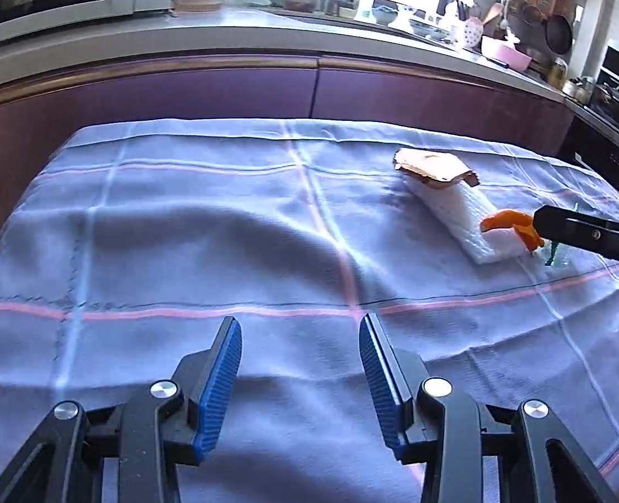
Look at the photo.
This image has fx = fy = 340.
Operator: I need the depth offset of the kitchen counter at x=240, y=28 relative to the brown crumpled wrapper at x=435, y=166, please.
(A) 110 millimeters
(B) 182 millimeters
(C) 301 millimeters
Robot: B
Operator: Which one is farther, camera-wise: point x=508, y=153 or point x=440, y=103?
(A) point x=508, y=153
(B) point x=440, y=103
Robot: B
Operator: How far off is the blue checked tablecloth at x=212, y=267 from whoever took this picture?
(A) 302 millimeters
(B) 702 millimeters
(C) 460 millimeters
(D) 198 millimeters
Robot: D
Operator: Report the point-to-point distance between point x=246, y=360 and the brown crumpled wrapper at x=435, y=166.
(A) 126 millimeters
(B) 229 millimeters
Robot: B
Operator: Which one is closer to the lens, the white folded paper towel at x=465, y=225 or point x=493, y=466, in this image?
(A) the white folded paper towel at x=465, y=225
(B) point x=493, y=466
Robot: B
